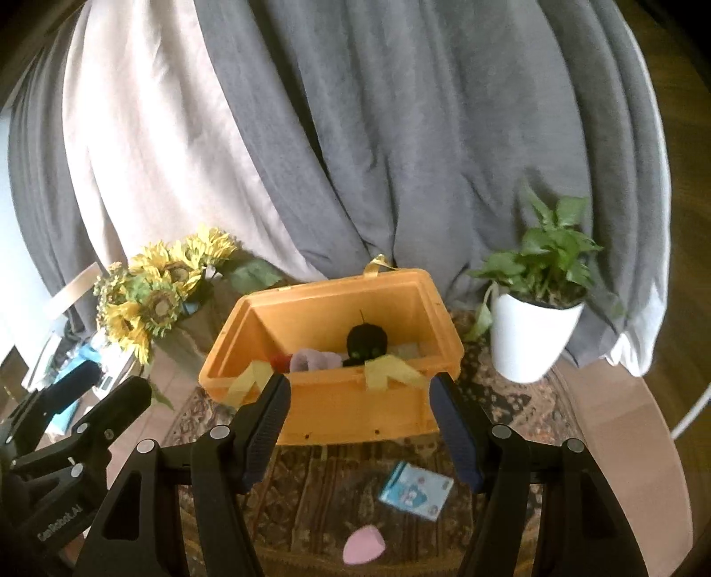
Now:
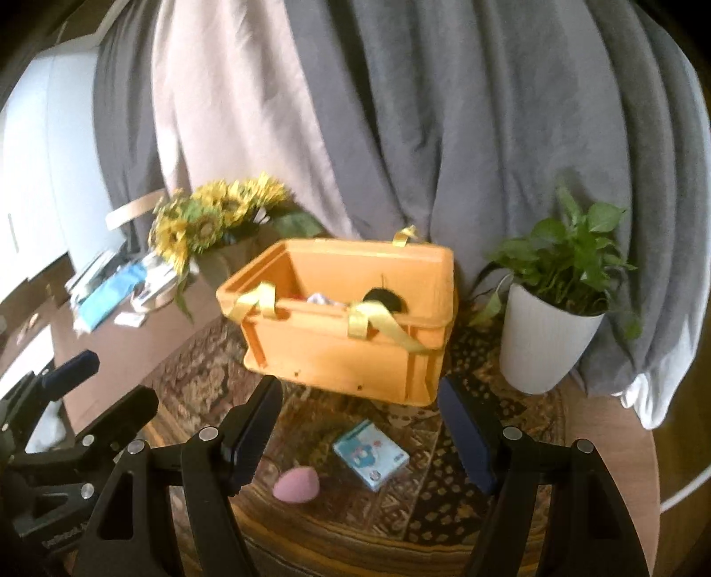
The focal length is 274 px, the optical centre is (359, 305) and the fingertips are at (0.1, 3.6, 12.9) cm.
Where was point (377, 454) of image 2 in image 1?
[426, 490]
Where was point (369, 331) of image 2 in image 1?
[389, 386]
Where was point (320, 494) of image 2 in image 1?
[386, 544]
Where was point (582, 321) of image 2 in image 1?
[568, 311]
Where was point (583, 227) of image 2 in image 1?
[555, 226]
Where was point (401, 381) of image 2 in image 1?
[417, 414]
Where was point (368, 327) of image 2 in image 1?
[389, 383]
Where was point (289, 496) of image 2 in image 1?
[360, 557]
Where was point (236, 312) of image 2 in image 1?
[231, 398]
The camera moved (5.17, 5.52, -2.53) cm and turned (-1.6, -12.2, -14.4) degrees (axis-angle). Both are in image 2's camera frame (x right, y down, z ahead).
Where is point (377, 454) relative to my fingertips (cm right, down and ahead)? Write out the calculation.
Match in image 1: (426, 490)
Lens distortion: noticeable, but triangulation still works here
With the camera's turn undone = (426, 490) rotated by (1.6, 12.2, 14.4) degrees = (438, 508)
Shift in x = 438 − 377 = 61 px
Pixels from centre = 438 − 359 = 79 px
Depth = (focal length × move right − pixels from centre × move ahead) ÷ shift = (274 × 5.17 − 79 × (-2.53)) ÷ 61 = (1416.58 − (-199.87)) ÷ 61 = 1616.45 ÷ 61 = 26.5 cm
Right of the camera ≈ 1.9 cm
Down from the camera ≈ 16.1 cm
Offset = (right, down, depth) − fingertips = (1.9, 16.1, 26.5) − (0.1, 3.6, 12.9) = (1.8, 12.5, 13.6) cm
If I closed now, would that point be between the fingertips? no
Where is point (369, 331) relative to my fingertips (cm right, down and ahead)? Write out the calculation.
Match in image 1: (389, 386)
Lens distortion: small
With the camera's turn undone = (389, 386) rotated by (1.6, 12.2, 14.4) degrees = (428, 393)
Shift in y = 393 − 331 = 62 px
Pixels from centre = 393 − 305 = 88 px
Depth = (focal length × move down − pixels from centre × move ahead) ÷ shift = (274 × 5.52 − 88 × (-2.53)) ÷ 62 = (1512.48 − (-222.64)) ÷ 62 = 1735.12 ÷ 62 = 28.0 cm
Right of the camera = (x − centre x) × depth ÷ focal length = (369 − 359) × 28.0 ÷ 274 = 1.0 cm
Down from the camera = (y − centre y) × depth ÷ focal length = (331 − 305) × 28.0 ÷ 274 = 2.7 cm
Offset = (right, down, depth) − fingertips = (1.0, 2.7, 28.0) − (0.1, 3.6, 12.9) = (0.9, -0.9, 15.1) cm
If I closed now, would that point be between the fingertips? no
